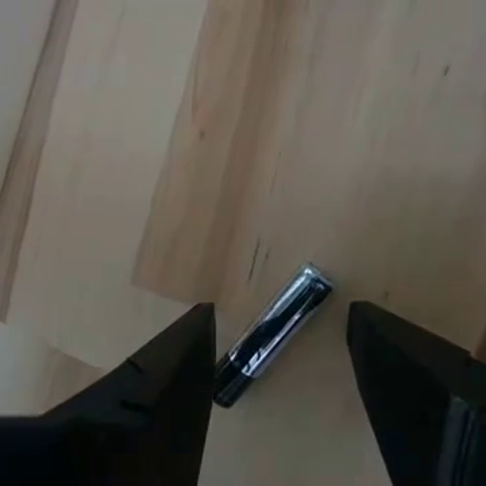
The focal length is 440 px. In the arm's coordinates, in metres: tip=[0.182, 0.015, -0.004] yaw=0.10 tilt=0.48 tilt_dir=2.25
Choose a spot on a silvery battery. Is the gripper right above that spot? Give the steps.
Silvery battery: at (273, 335)
Where the gripper would land: (280, 321)
Gap right in the image ≈ -0.002 m
Gap up in the image ≈ -0.004 m
Image right, in the arm's axes = (cos(yaw), sin(yaw)) = (cos(0.10), sin(0.10)) = (0.995, 0.100)
Image up, in the arm's axes = (-sin(yaw), cos(yaw)) = (-0.100, 0.995)
Move = gap right × image right + gap up × image up = -0.002 × (0.995, 0.100) + (-0.004) × (-0.100, 0.995) = (-0.002, -0.004) m
Target = tip + move = (0.182, 0.015) + (-0.002, -0.004) = (0.180, 0.011) m
Length of the move = √((-0.002)² + (-0.004)²) = 0.004 m
Lined up (within 0.02 m)? 0.004 < 0.02, so yes
